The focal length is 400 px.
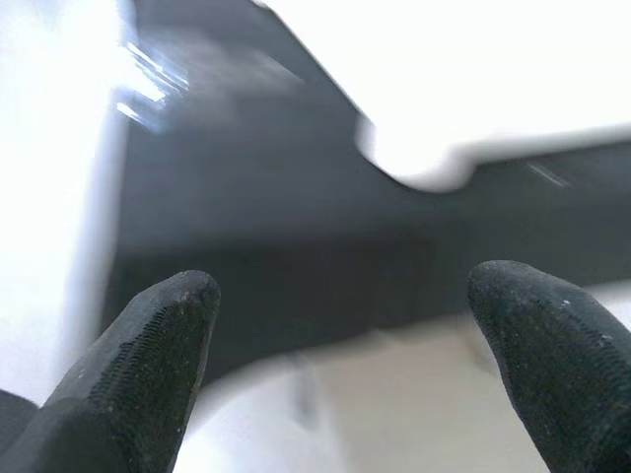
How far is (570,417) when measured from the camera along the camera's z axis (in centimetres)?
6.6

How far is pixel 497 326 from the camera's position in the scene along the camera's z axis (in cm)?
8.7

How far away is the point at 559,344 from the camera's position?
2.70 inches

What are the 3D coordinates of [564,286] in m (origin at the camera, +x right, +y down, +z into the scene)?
(0.047, 0.009, 0.077)

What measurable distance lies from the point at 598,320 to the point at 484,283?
0.028 m

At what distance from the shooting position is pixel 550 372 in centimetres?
7.2

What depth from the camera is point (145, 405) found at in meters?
0.064

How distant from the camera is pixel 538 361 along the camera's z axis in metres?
0.074

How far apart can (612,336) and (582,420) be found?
0.014 meters

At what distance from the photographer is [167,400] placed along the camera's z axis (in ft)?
0.235

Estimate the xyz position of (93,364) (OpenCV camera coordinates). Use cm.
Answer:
(-3.6, 2.0, 6.3)

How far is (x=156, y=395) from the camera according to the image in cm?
6.8

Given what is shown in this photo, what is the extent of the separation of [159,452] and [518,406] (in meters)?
0.070

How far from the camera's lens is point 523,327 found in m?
0.078

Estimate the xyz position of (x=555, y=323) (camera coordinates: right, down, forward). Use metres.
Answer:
(0.041, 0.014, 0.069)

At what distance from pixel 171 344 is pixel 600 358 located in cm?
7.3

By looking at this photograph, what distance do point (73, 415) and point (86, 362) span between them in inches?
0.43
